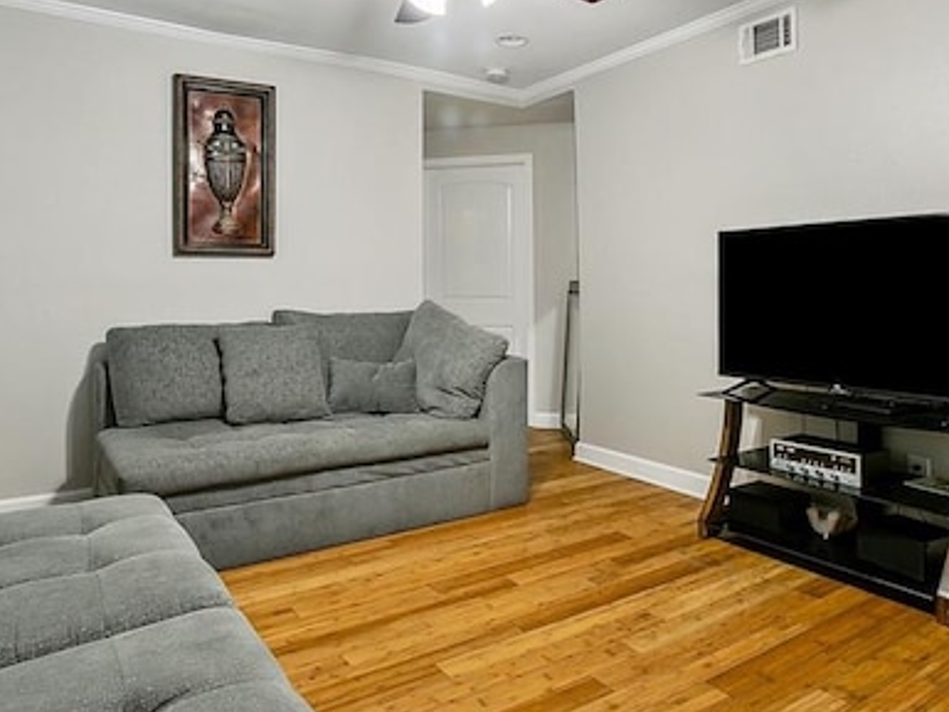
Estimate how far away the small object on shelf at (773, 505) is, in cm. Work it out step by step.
Edges: (726, 505), (807, 510)
Actual span ≈ 34.7 cm
Span in the image = √((807 - 726)² + (510 - 505)²) = 81 px
Focal length ≈ 710 px
Distance from the camera = focal length × actual span / span in the image = 710 × 34.7 / 81 = 304.2 cm
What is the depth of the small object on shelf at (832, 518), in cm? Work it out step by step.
Edges: (807, 517), (858, 517)
Actual span ≈ 21.2 cm
Span in the image = 858 - 807 = 51 px
Distance from the camera = focal length × actual span / span in the image = 710 × 21.2 / 51 = 295.1 cm
